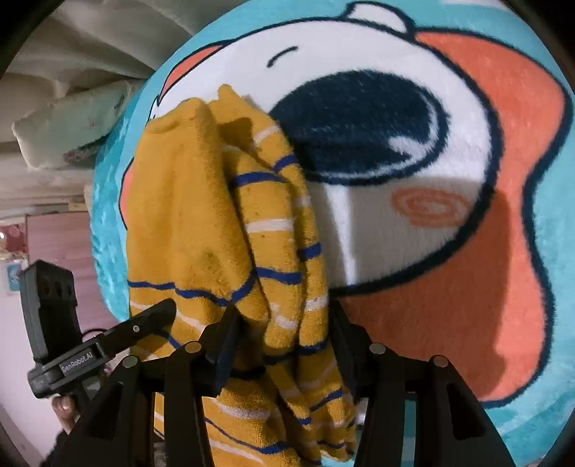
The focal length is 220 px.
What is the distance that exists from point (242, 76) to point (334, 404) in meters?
0.241

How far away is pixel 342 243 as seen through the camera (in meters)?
0.116

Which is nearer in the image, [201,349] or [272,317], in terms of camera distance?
[201,349]

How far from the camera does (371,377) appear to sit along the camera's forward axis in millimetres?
65

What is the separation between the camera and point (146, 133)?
13.1cm

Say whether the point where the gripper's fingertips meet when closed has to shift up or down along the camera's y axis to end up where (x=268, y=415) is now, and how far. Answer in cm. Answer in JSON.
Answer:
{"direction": "down", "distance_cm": 5.2}

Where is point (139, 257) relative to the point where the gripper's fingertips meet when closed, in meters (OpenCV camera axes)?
(-0.124, -0.027, 0.029)

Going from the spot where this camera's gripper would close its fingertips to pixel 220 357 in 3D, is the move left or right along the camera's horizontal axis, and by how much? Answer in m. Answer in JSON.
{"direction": "left", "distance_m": 0.025}

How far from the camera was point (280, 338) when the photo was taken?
95 mm

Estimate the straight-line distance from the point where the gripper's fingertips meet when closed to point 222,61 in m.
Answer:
0.226

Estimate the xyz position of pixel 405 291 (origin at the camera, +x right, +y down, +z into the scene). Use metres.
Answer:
(0.061, 0.023, 0.099)

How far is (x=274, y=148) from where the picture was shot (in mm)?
103

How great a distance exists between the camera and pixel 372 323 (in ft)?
0.361

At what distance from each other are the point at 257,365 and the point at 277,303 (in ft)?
0.125

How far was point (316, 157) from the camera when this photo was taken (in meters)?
0.117

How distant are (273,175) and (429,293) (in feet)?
0.314

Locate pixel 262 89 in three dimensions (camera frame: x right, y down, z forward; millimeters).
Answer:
(-17, -114, 132)

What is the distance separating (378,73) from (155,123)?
15.2cm

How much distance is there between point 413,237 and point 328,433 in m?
0.128

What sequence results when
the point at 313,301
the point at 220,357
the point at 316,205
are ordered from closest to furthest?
1. the point at 220,357
2. the point at 313,301
3. the point at 316,205

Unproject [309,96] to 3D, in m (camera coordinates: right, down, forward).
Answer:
(0.015, -0.092, 0.114)

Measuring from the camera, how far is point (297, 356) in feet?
0.332

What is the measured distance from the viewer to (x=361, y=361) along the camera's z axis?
0.070 meters

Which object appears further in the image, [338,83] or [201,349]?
[338,83]

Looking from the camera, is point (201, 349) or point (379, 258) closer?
point (201, 349)

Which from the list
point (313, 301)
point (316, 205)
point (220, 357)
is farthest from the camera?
point (316, 205)
